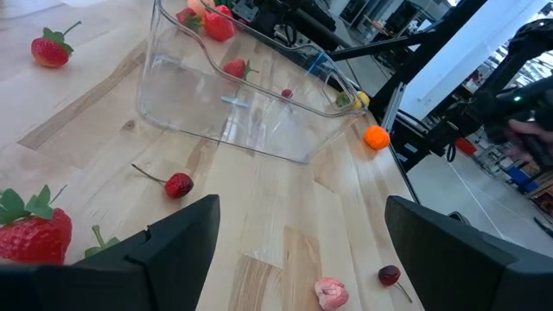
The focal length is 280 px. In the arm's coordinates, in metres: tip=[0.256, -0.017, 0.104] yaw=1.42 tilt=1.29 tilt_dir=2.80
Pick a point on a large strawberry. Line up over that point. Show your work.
Large strawberry: pixel (35, 236)
Spot straight below the gripper: (204, 304)
Error right in the picture: about -0.093 m
Error up in the picture: about 0.006 m
Picture right, in the arm's axes = (cos(yaw), sin(yaw)) = (cos(1.42), sin(1.42)) = (0.150, 0.989)
Picture up, in the arm's axes = (-sin(yaw), cos(yaw)) = (-0.989, 0.150)
Move = error right * picture right + error up * picture up = -0.093 * (0.150, 0.989) + 0.006 * (-0.989, 0.150) = (-0.020, -0.091) m
New position = tip + move = (0.256, -0.017) + (-0.020, -0.091) = (0.236, -0.108) m
Distance to move = sqrt((-0.020)^2 + (-0.091)^2) = 0.093 m
Lined up before the move (within 0.02 m)? 0.093 >= 0.02, so no
